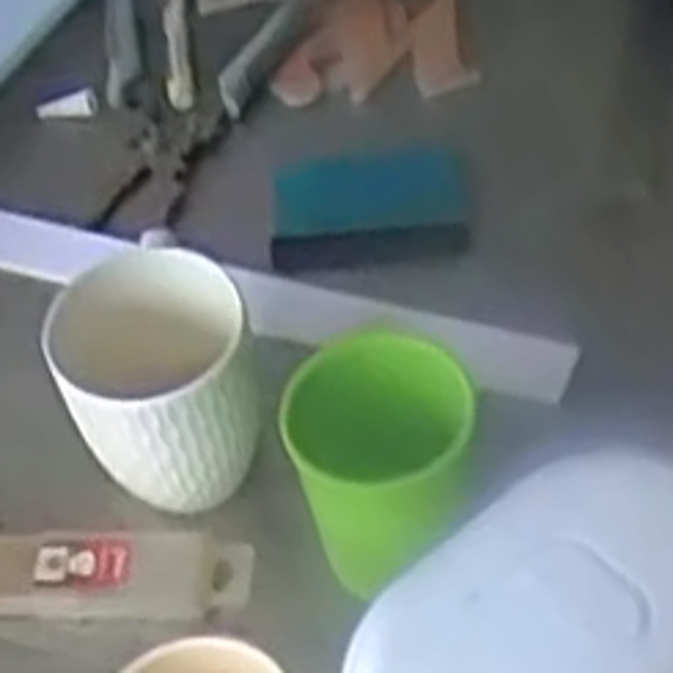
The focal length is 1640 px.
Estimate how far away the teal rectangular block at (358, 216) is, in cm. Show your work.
Edges: (272, 222), (470, 197)
Real size ≈ 9.7 cm
Size in the image = sqrt((470 - 272)^2 + (222 - 197)^2) = 200 px
Depth = focal length * real size / size in the image = 1640 * 9.7 / 200 = 79.5 cm
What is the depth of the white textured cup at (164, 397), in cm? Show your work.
Edges: (164, 246), (164, 511)
Real size ≈ 11.5 cm
Size in the image = 511 - 246 = 265 px
Depth = focal length * real size / size in the image = 1640 * 11.5 / 265 = 71.2 cm
